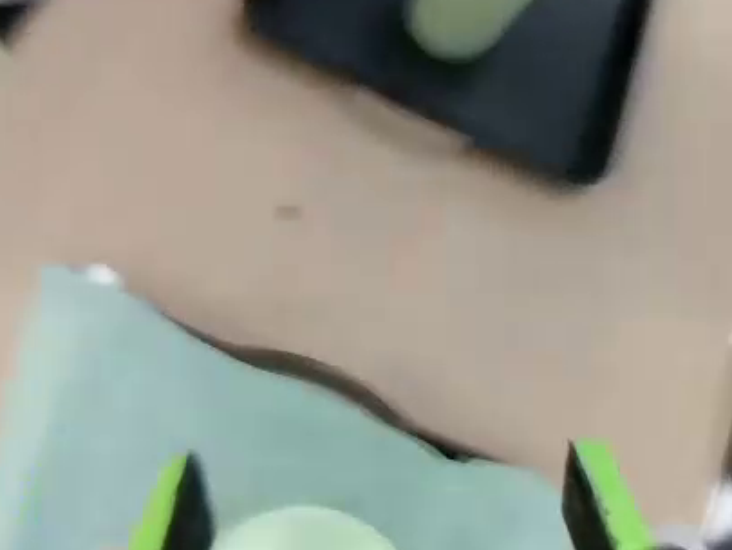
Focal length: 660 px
how far away is the point at column 346, row 268 from the camera in this shot
Answer in mm. Number only.
421
Pick the nearer of the point at column 470, row 360 and the point at column 709, row 33.
point at column 470, row 360
Give the depth of the point at column 456, row 398 relative to the camera. Answer in mm. Number only.
413
Depth estimate for the point at column 572, row 435, please. Answer in mm. Number only.
419
Judging from the image, how far is the point at column 709, row 33 from the point at column 147, row 482? Answer in mm. Number only.
593
